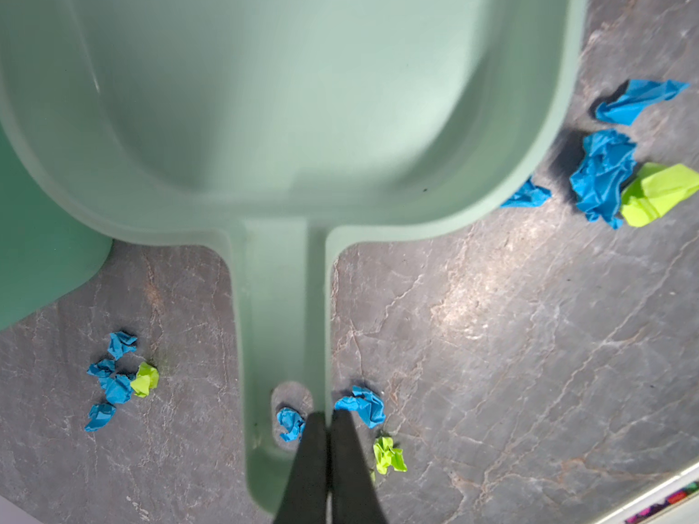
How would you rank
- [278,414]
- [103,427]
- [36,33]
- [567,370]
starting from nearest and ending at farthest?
[36,33] → [567,370] → [278,414] → [103,427]

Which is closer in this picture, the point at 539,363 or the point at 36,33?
the point at 36,33

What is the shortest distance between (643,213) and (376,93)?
0.14m

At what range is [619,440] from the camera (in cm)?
20.8

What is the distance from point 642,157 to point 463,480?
21.9 cm

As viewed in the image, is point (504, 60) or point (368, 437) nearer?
point (504, 60)

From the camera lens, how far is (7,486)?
0.36 m

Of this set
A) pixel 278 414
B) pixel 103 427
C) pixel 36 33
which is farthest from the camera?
pixel 103 427

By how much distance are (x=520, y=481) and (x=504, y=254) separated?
0.530ft

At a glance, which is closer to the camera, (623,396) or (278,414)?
(623,396)

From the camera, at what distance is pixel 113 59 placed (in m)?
0.09

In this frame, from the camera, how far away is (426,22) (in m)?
0.09

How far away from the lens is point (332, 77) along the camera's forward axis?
9.6cm

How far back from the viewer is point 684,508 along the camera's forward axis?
0.22 m

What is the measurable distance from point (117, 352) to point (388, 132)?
0.847 feet

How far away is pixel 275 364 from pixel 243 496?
272mm

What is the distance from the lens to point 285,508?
0.204 feet

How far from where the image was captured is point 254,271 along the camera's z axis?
87 millimetres

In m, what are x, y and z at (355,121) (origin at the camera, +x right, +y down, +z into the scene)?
(0.002, -0.043, 0.100)

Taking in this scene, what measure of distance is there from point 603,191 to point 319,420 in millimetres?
153

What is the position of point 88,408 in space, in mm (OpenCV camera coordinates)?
(-252, 132, 278)

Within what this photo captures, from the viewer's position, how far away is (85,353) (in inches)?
9.96

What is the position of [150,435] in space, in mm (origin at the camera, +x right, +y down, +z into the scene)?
(-188, 152, 277)
